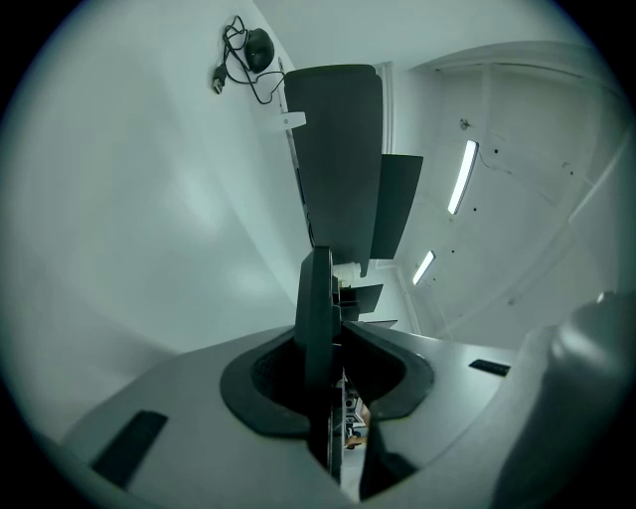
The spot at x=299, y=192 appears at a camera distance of 480 millimeters.
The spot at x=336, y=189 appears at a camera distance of 455 millimeters.
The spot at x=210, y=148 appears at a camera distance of 102 millimeters.
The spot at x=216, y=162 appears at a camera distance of 112 millimeters.
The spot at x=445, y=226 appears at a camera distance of 2839 millimeters.
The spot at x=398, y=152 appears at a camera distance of 2578 millimeters.
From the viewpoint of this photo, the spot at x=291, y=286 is 321 millimeters away.
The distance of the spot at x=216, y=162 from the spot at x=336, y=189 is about 390 millimeters.
